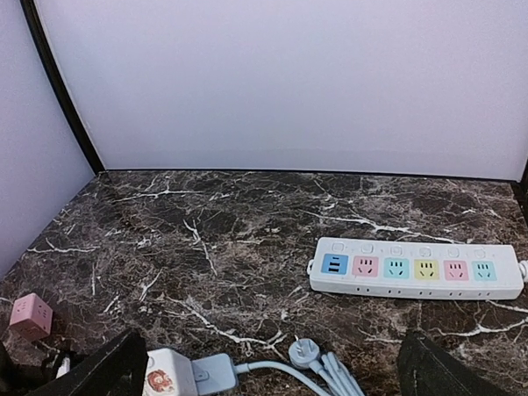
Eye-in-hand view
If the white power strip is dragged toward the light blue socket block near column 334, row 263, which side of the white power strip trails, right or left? right
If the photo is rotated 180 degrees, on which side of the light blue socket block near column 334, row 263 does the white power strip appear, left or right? left
